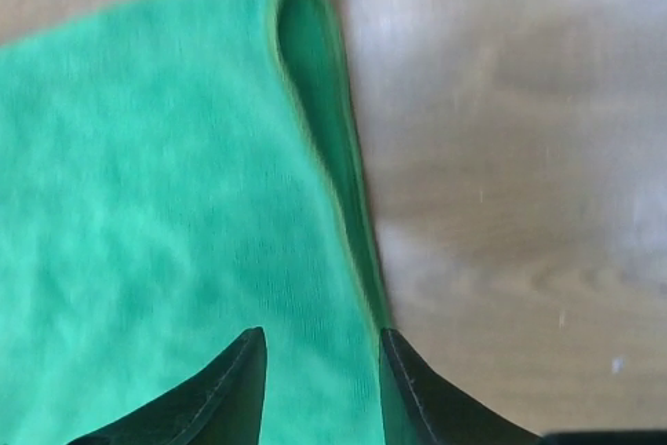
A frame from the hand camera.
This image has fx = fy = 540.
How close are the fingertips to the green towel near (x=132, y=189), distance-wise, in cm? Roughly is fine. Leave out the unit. 11
